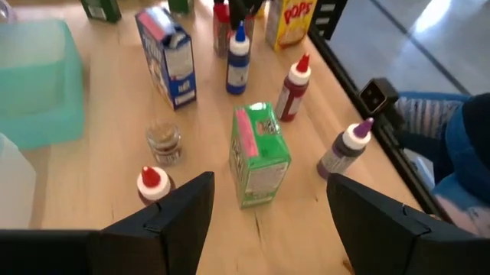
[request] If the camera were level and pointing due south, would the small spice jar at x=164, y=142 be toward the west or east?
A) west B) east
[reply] B
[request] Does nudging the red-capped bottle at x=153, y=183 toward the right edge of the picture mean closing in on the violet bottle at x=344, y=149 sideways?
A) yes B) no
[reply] A
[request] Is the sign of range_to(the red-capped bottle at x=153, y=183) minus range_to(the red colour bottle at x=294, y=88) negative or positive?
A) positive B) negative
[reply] B
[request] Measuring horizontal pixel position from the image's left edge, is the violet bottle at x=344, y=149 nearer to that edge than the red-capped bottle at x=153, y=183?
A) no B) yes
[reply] A
